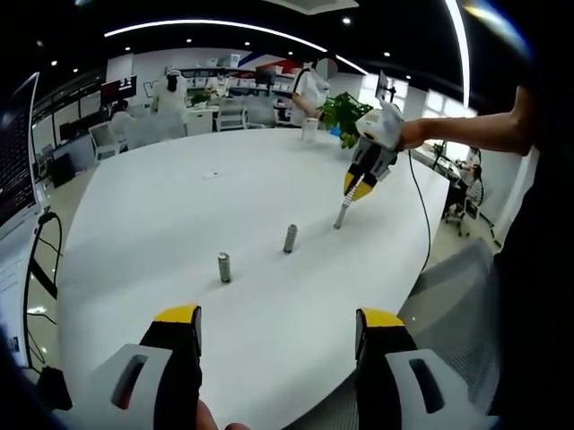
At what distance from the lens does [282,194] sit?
493 mm

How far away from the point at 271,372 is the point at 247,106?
2501 millimetres

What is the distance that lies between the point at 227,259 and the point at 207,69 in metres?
5.942

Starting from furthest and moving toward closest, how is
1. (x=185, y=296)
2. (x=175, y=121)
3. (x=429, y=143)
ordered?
(x=429, y=143)
(x=175, y=121)
(x=185, y=296)

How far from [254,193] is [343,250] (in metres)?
0.261

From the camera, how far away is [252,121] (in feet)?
6.650

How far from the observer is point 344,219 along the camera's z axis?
0.444 meters

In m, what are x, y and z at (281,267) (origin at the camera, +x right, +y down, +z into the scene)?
(-0.002, 0.072, 0.307)

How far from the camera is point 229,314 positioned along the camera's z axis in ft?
0.749

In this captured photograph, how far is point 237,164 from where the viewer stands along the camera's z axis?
24.73 inches

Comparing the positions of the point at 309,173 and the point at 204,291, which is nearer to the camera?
the point at 204,291

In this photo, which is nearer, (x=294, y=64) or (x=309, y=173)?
(x=309, y=173)

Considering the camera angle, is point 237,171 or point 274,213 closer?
point 274,213

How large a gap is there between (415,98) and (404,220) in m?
5.666

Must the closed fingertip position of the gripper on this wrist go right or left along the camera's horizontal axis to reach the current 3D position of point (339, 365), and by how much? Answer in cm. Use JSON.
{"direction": "right", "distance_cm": 6.9}

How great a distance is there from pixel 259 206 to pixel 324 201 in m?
0.177

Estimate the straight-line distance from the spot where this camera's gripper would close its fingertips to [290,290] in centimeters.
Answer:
16.4

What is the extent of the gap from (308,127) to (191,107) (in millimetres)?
2948

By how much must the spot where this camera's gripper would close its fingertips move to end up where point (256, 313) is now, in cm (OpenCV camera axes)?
(-3.8, 6.4, 12.2)

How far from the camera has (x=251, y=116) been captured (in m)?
2.026

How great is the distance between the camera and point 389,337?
70mm

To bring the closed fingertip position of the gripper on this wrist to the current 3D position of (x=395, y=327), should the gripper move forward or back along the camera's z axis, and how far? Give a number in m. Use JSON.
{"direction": "back", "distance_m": 0.039}

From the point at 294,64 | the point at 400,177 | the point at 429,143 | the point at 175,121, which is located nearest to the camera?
the point at 400,177

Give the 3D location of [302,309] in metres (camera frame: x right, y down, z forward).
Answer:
(0.029, 0.122, 0.250)

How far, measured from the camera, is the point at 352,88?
4.718 metres

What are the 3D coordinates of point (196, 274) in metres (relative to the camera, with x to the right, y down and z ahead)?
(-0.134, 0.080, 0.270)

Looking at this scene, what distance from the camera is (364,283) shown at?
297mm
